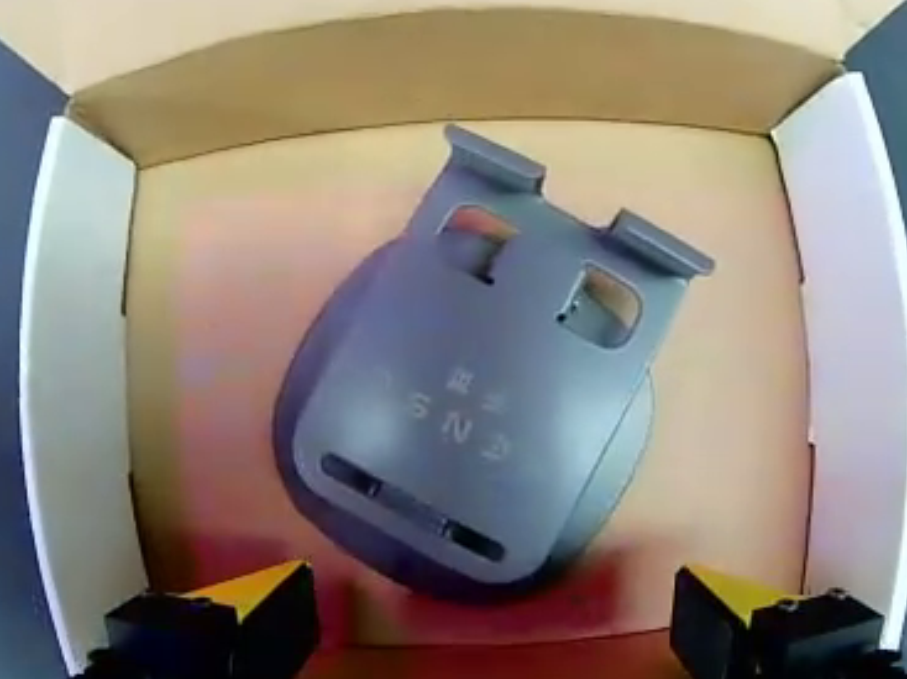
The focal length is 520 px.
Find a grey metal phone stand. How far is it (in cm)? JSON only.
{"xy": [470, 411], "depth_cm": 10.0}
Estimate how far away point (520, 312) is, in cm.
10.0
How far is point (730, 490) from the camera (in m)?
0.119
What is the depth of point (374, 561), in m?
0.116
